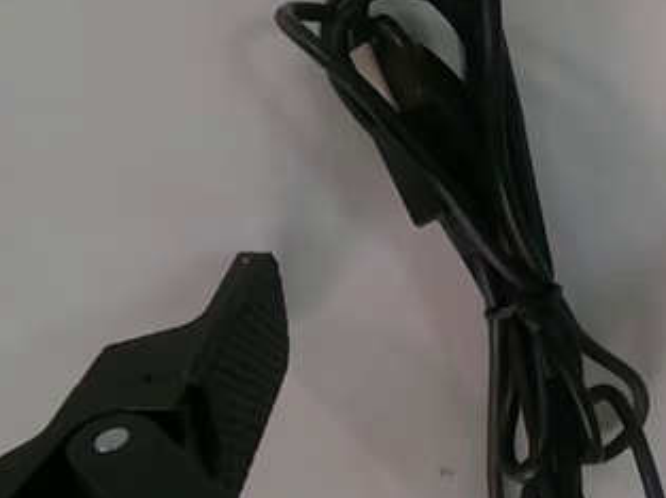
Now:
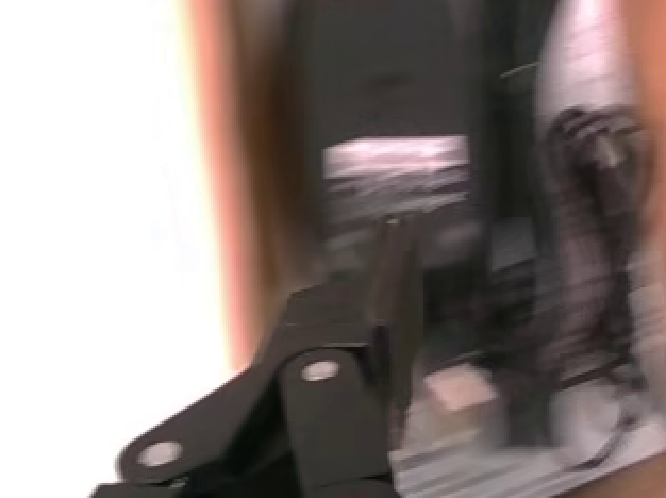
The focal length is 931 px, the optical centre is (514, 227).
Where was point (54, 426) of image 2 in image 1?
out of view
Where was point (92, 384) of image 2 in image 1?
out of view
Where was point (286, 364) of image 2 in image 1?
on the gripper
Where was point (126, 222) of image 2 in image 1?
out of view
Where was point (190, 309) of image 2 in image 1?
out of view
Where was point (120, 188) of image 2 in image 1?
out of view
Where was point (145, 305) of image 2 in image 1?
out of view
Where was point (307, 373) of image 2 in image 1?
on the gripper
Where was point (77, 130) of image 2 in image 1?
out of view
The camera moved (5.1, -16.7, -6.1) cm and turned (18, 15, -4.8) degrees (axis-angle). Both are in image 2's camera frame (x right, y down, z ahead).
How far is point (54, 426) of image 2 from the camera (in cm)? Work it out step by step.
Match in image 1: out of view, so can't triangulate
Depth ~ 26.4 cm
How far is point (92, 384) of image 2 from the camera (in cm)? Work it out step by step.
Match in image 1: out of view, so can't triangulate
Depth ~ 27.2 cm
